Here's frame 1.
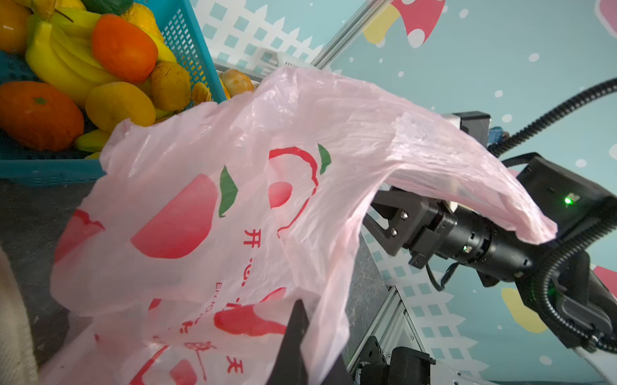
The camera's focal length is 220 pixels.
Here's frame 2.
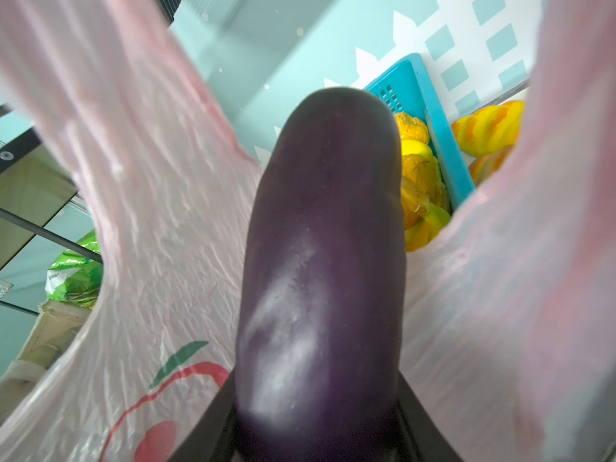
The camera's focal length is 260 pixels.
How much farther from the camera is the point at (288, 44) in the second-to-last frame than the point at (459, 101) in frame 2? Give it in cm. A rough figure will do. 26
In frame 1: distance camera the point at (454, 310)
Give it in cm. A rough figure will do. 63
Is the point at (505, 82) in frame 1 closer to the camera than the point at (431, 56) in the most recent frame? No
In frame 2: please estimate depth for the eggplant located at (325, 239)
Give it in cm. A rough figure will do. 6
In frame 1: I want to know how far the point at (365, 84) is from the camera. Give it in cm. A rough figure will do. 14
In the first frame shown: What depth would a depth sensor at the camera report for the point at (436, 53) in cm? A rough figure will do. 57
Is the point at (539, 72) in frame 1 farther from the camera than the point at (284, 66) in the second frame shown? Yes
